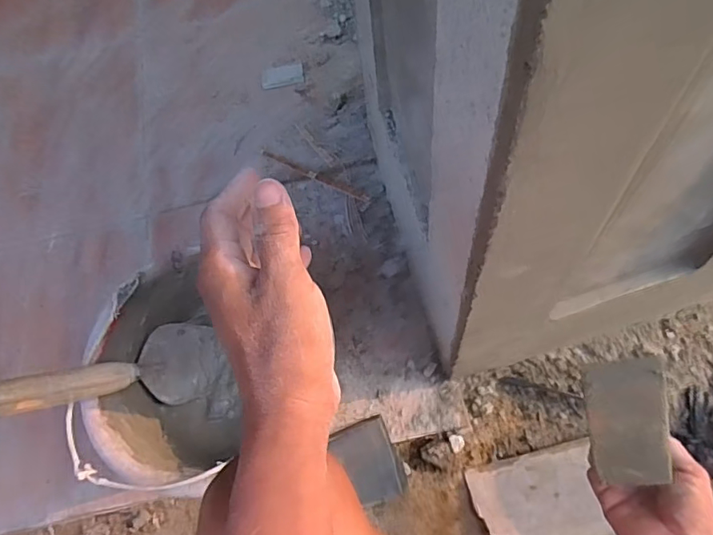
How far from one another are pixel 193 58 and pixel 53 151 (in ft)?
0.887

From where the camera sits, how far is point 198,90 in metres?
0.855

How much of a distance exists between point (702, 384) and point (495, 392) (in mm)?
255

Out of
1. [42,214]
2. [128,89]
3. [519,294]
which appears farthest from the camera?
[128,89]

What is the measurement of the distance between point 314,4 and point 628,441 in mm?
819

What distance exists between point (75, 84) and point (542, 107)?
35.19 inches

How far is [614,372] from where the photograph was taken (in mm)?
491

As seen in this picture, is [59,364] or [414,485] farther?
[59,364]

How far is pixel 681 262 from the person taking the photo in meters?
0.526

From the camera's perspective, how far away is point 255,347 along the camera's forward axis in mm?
242

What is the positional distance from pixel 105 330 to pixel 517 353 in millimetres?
448

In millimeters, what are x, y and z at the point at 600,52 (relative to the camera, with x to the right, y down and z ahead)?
(98, -87, 212)

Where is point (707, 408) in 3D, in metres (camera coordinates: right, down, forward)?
(0.422, 0.169, 0.630)

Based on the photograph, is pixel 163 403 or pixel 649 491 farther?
pixel 163 403

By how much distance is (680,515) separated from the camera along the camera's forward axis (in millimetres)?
412

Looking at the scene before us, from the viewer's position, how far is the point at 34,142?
32.84 inches

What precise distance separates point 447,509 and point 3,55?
1031mm

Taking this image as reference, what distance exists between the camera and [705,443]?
1.993 ft

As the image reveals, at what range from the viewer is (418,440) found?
2.069ft

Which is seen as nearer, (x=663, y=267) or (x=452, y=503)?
(x=663, y=267)

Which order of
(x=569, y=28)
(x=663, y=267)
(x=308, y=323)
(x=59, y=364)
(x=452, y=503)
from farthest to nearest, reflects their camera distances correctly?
(x=59, y=364), (x=452, y=503), (x=663, y=267), (x=308, y=323), (x=569, y=28)

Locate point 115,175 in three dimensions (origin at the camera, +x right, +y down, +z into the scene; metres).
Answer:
(-0.366, -0.139, 0.796)

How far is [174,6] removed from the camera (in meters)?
0.944
